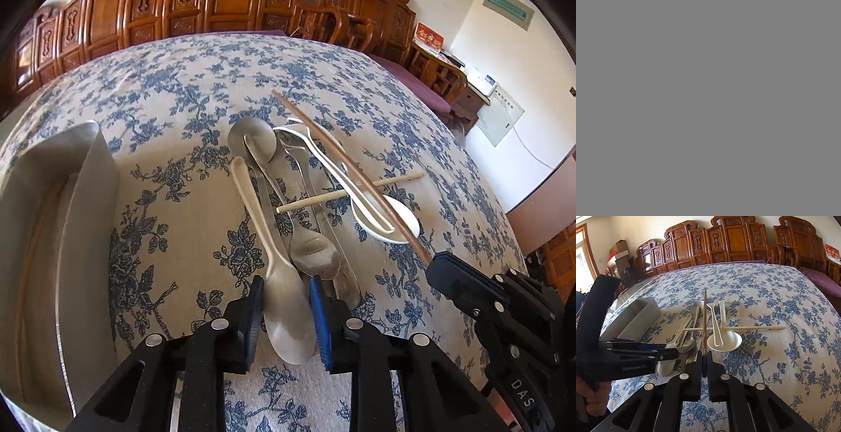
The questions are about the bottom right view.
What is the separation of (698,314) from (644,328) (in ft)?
0.481

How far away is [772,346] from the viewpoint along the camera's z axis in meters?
0.166

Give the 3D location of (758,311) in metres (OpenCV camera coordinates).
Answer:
(0.114, -0.028, 0.239)

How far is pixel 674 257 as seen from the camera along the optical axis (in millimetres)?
1325

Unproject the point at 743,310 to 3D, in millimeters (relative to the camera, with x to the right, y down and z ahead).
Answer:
(81, -30, 252)

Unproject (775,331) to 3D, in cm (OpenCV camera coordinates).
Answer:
(12.8, 1.3, 18.8)

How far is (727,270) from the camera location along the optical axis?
504mm

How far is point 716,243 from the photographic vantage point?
42.49 inches

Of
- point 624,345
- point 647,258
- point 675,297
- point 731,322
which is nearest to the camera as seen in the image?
point 624,345

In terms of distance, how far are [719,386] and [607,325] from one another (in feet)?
1.952

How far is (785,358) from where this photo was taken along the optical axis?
0.143m

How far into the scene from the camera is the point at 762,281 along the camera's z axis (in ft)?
1.171

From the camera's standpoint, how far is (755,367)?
14.8cm

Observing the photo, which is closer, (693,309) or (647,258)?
(693,309)

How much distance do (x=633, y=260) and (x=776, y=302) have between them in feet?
7.811

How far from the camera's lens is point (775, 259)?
0.674 meters

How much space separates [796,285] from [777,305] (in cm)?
18.7

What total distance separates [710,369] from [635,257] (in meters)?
2.374

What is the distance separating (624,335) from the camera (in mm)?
200

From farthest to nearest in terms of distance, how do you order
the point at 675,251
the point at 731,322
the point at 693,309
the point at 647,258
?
the point at 647,258
the point at 675,251
the point at 693,309
the point at 731,322

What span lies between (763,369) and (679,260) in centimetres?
158.0

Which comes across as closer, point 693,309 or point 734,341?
point 734,341

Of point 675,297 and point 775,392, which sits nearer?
point 775,392
